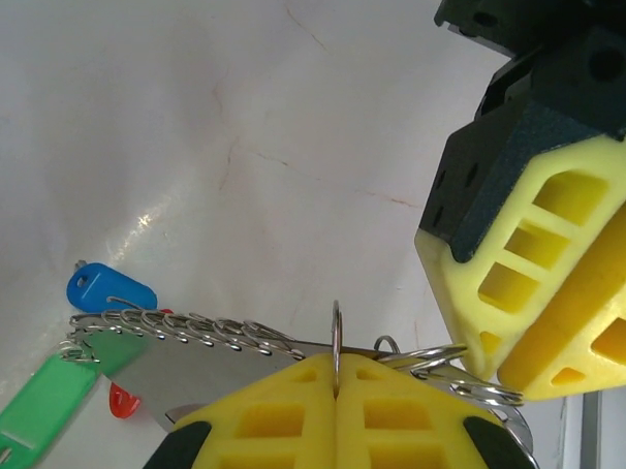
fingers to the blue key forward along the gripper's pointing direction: 7.9 centimeters.
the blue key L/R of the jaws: Left.
